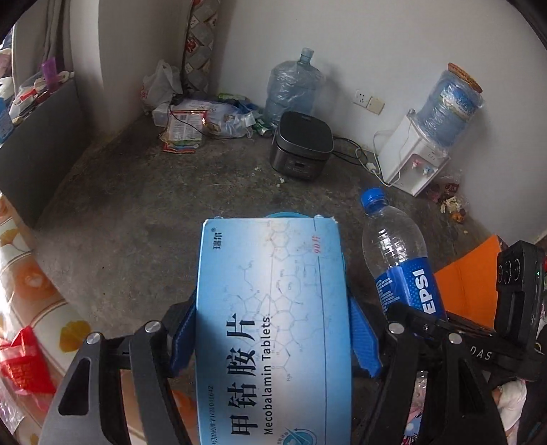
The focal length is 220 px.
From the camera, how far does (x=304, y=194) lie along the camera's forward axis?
891mm

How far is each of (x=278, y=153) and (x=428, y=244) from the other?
0.88 meters

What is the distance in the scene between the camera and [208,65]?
3.168 feet

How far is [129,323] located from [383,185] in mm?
1272

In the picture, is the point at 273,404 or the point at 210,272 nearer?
the point at 273,404

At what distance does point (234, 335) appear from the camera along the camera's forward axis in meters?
0.08

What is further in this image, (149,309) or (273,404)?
(149,309)

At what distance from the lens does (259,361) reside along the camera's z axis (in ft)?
0.23

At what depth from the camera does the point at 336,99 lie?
1046 millimetres

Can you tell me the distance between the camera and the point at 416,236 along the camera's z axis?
0.586 ft

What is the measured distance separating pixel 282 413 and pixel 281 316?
0.04 m

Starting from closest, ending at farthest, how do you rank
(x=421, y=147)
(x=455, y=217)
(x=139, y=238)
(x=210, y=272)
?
(x=210, y=272), (x=139, y=238), (x=421, y=147), (x=455, y=217)

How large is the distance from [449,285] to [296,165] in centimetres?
78.6

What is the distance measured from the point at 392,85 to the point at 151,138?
4.099ft

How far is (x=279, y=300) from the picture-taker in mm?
85

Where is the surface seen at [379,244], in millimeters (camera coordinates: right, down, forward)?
(99, 20, 188)

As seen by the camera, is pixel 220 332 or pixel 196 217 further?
pixel 196 217

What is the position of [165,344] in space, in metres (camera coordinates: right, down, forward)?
(-0.040, 0.045, 0.066)

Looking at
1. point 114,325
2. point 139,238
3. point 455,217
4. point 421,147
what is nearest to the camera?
point 114,325

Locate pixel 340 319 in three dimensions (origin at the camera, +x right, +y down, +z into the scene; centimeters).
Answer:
(2.8, 4.0, 8.2)

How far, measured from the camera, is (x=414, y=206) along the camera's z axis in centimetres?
106.9

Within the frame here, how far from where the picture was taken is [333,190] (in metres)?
0.95

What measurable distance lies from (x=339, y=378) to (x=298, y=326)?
2.9 centimetres
